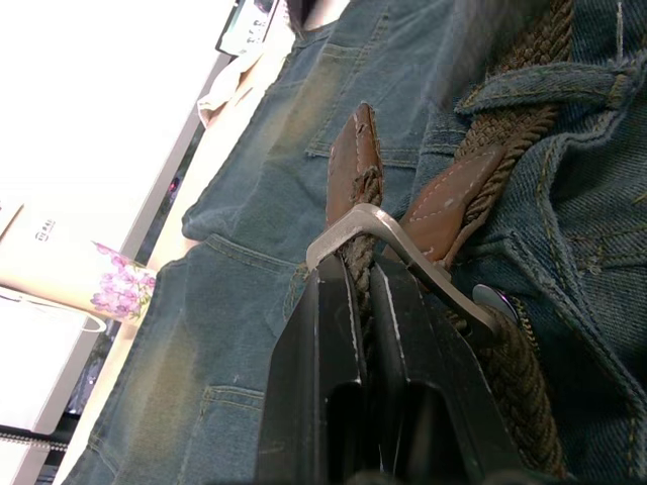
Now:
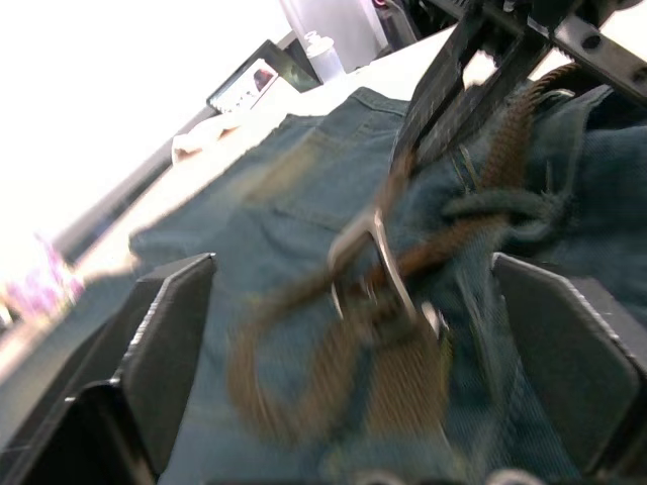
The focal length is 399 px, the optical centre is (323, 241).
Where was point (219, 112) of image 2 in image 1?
[234, 56]
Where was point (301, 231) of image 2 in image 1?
hidden
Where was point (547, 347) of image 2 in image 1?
on the gripper
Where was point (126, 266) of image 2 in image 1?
[187, 251]
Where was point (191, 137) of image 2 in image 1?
[213, 94]
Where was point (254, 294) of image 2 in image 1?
[303, 260]
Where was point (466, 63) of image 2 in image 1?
out of view
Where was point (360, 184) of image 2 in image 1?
[391, 96]
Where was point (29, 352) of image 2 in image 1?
[130, 349]
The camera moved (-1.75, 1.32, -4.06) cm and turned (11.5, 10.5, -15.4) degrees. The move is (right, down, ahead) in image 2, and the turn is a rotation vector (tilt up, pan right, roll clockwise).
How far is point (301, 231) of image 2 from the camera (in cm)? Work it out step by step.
Match in image 1: hidden, so can't triangulate
Depth by eye ~ 30.8 cm
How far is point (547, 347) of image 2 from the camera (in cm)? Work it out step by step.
Match in image 1: it moves with the camera, so can't triangulate
Depth by eye ~ 7.9 cm
